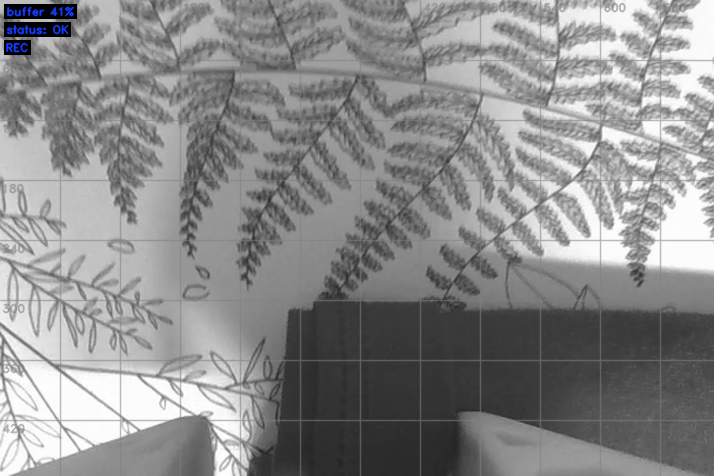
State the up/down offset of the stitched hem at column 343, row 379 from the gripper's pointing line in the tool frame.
1.1 cm up

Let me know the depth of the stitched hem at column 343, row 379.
9.1 cm

